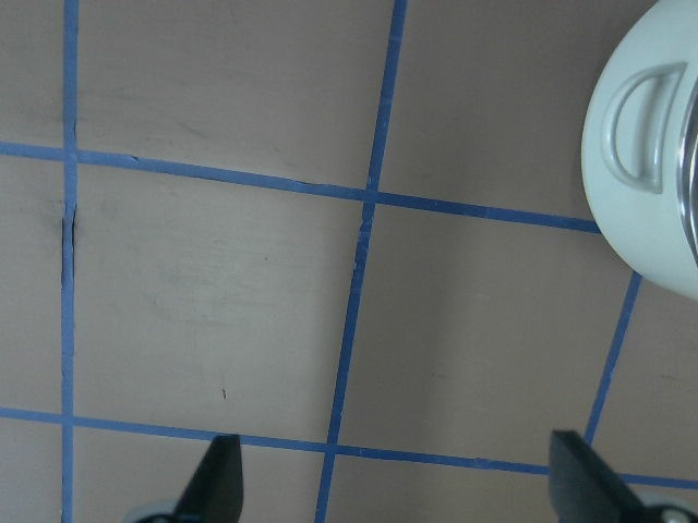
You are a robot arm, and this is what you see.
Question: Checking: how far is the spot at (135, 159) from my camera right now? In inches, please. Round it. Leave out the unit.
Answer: 16

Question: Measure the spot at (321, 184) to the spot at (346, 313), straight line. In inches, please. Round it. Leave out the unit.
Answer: 4

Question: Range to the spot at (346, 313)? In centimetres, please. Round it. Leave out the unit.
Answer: 44

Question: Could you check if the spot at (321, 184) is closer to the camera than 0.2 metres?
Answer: Nope

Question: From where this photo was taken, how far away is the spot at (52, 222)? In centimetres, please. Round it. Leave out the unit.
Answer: 41

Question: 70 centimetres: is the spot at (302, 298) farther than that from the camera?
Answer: Nope

